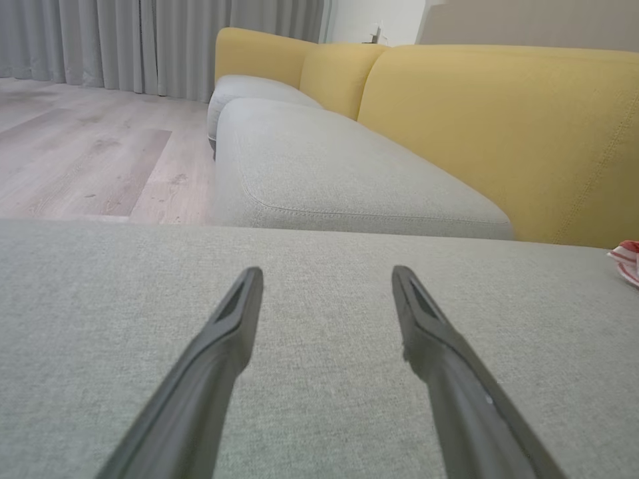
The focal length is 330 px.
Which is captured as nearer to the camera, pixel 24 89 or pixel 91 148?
pixel 91 148

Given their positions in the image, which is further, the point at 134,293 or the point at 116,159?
the point at 116,159

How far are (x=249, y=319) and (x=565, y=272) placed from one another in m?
0.39

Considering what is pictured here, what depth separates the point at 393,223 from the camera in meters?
0.53

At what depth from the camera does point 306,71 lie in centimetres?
237.2

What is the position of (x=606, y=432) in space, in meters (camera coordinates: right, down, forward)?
(0.154, 0.103, 0.159)

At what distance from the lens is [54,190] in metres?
1.09

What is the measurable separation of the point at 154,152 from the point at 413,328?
71.65 inches

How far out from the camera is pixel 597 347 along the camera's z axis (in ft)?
0.72

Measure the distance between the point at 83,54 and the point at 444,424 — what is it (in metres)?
3.77

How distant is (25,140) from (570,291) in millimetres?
2010

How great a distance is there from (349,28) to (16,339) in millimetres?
2861

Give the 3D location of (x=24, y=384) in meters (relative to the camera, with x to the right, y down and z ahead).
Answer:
(-0.131, 0.064, 0.138)

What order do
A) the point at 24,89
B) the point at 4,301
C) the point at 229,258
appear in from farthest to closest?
1. the point at 24,89
2. the point at 229,258
3. the point at 4,301

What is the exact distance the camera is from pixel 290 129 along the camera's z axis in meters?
0.84

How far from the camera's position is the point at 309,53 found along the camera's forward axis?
2369mm

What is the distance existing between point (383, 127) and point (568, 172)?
30.78 inches

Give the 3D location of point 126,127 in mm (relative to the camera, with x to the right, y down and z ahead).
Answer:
(-1125, -656, 1924)

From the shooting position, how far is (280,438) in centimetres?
13.4

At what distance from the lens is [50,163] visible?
127.4 centimetres

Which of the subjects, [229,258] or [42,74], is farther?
[42,74]

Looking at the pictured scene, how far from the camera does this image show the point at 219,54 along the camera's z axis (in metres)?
2.56

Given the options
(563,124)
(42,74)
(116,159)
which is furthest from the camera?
(42,74)
